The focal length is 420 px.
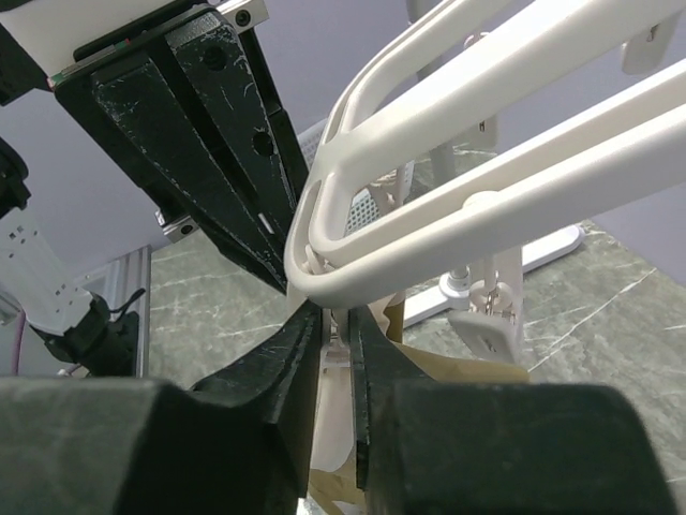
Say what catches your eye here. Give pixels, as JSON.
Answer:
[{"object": "white clip", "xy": [338, 347]}]

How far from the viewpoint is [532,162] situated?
106 mm

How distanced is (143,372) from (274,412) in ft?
2.234

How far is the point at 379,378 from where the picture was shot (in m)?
0.079

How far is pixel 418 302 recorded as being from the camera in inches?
22.80

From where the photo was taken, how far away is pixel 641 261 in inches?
21.76

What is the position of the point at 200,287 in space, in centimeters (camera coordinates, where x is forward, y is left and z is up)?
(76.1, 27.1, -5.7)

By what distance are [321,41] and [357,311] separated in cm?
76.7

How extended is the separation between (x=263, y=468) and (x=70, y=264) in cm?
98.7

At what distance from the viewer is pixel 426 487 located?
0.029 metres

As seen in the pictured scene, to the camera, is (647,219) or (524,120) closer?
(647,219)

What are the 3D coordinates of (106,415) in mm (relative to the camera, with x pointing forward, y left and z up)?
(32, 19, -12)

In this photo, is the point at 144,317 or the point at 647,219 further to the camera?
the point at 144,317

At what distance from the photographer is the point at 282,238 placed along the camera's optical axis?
0.557 ft

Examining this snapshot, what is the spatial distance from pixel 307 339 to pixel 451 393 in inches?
2.93

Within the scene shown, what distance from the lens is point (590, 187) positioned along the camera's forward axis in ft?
0.304

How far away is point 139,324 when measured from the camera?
2.385 ft

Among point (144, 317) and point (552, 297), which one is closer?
point (552, 297)
